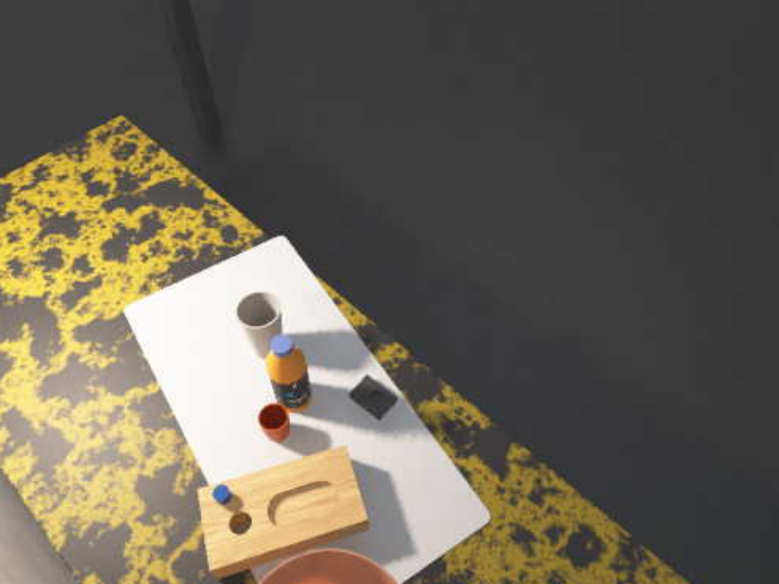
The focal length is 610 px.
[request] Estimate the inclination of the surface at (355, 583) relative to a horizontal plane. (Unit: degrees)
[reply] 57
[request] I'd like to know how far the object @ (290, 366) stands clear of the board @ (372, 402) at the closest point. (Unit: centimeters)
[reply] 5.9
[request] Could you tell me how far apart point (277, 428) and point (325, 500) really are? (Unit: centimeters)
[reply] 15.4
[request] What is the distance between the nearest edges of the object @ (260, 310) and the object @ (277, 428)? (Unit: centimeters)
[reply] 10.3
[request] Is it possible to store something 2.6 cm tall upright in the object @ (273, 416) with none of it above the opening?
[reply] Yep.
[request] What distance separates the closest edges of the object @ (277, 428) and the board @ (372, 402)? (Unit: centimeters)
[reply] 10.2
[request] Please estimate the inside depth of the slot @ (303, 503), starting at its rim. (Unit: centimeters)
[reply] 0.9
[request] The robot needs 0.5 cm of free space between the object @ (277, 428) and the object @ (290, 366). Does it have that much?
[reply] Yep.
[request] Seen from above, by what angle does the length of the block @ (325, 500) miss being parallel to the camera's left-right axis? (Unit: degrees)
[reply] 18
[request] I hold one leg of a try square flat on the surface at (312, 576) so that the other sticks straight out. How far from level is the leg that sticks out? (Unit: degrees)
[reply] 29
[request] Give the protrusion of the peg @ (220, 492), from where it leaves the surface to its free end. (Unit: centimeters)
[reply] 1.7
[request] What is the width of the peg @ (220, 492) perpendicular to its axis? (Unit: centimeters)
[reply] 2.2
